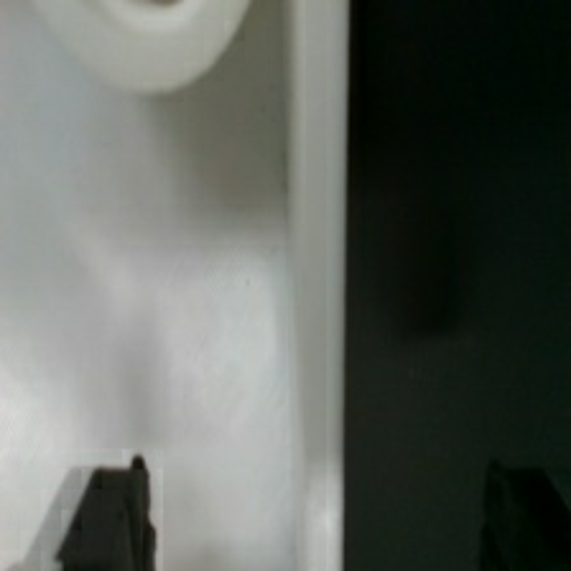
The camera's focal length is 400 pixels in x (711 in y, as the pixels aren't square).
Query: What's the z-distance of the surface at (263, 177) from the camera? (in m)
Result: The camera is 0.086 metres from the surface at (263, 177).
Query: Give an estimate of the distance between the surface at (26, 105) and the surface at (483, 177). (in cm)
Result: 9.6 centimetres
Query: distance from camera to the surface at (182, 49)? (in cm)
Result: About 7.5 centimetres from the camera.
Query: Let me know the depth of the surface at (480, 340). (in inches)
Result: The surface at (480, 340) sits about 4.0 inches away.
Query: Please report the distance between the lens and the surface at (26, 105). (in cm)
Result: 7.7 centimetres, roughly.
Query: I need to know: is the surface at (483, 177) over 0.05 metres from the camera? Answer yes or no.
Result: yes
